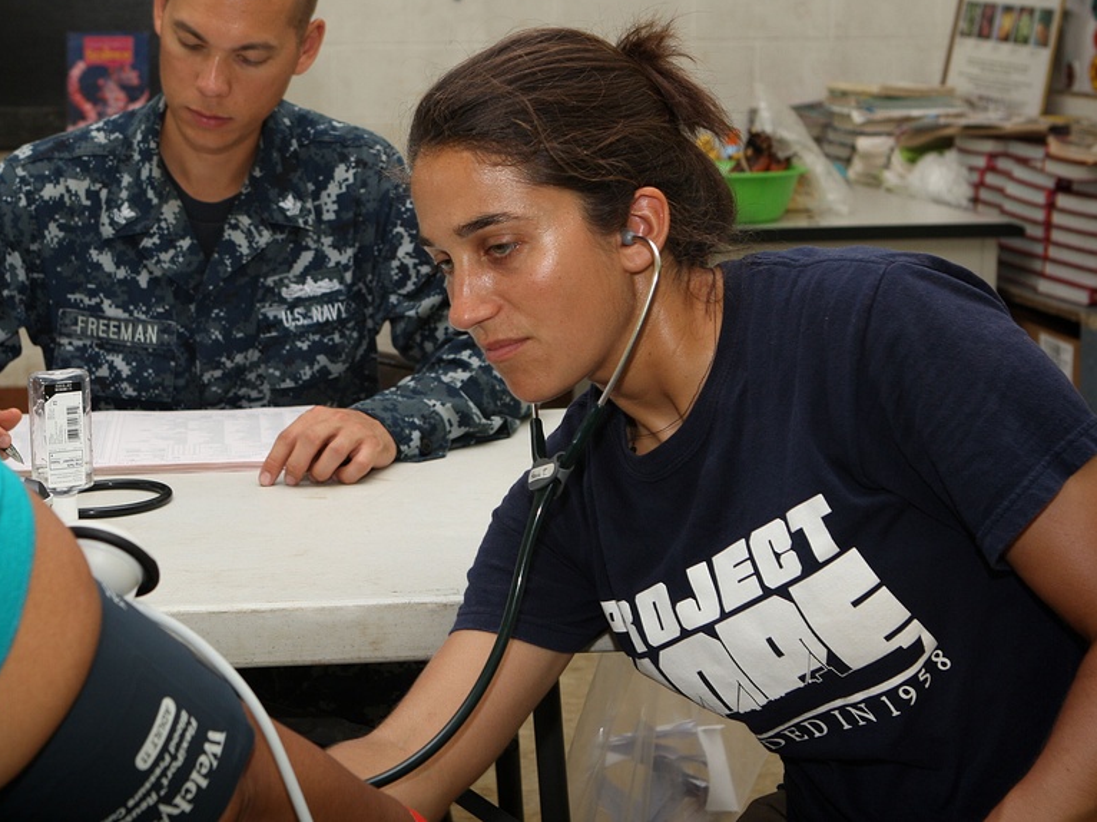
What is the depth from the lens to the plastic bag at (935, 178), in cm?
333.2
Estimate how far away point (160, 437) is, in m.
1.761
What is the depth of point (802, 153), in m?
3.182
